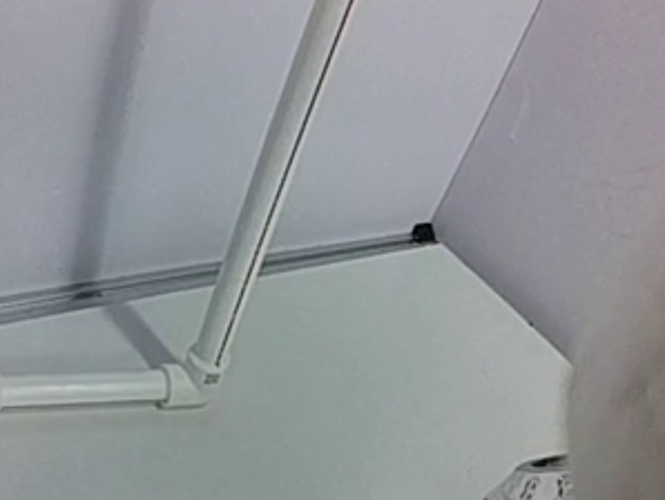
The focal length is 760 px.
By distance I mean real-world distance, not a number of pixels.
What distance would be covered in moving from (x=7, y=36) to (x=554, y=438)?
0.613 metres

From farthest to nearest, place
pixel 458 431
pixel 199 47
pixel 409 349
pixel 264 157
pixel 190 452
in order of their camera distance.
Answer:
1. pixel 409 349
2. pixel 458 431
3. pixel 199 47
4. pixel 190 452
5. pixel 264 157

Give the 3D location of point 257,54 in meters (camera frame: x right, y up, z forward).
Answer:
(-0.064, 0.172, 0.653)

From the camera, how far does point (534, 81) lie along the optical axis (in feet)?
2.912

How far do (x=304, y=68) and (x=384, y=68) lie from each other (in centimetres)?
34.5

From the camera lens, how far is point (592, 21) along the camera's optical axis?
818 millimetres

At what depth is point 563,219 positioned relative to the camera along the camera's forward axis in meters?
0.881

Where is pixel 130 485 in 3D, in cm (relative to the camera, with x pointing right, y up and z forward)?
(-14.2, -16.5, 50.3)

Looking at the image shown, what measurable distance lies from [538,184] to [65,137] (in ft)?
1.850

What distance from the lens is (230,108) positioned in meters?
0.672

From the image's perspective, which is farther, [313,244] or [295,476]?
[313,244]

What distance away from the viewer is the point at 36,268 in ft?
2.083

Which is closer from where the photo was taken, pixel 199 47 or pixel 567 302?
pixel 199 47

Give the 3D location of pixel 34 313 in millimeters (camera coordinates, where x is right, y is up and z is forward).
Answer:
(-255, -52, 614)

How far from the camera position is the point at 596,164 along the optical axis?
2.752 feet

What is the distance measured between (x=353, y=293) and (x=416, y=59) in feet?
0.847

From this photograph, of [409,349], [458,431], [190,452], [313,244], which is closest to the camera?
[190,452]

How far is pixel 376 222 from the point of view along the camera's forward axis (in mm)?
935

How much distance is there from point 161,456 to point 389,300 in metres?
0.352

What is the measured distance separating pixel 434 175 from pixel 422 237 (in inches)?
3.93

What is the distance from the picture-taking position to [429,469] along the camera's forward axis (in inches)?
24.70

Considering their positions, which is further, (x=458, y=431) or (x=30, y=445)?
(x=458, y=431)

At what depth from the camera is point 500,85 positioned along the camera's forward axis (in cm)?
92.2
